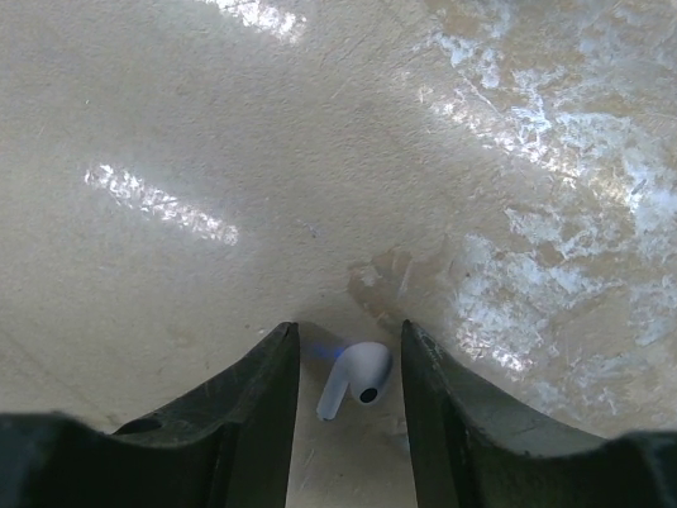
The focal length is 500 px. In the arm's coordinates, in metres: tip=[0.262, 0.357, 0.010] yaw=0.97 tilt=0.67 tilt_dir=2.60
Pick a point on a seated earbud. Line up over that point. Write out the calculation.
Seated earbud: pixel (362, 368)
Going straight down, the gripper lands at: (350, 330)
Gap right in the image ~ 0.003 m
Gap up in the image ~ -0.011 m
Image right, in the arm's axes = (cos(yaw), sin(yaw)) = (cos(0.97), sin(0.97)) = (0.565, 0.825)
Image up, in the arm's axes = (-sin(yaw), cos(yaw)) = (-0.825, 0.565)
Move = gap right * image right + gap up * image up = 0.003 * (0.565, 0.825) + (-0.011) * (-0.825, 0.565) = (0.011, -0.004) m
Goal = tip + move = (0.262, 0.357) + (0.011, -0.004) = (0.273, 0.353) m
Length of the move = sqrt(0.011**2 + (-0.004)**2) = 0.012 m
Already lined up (within 0.02 m)? 0.012 < 0.02, so yes
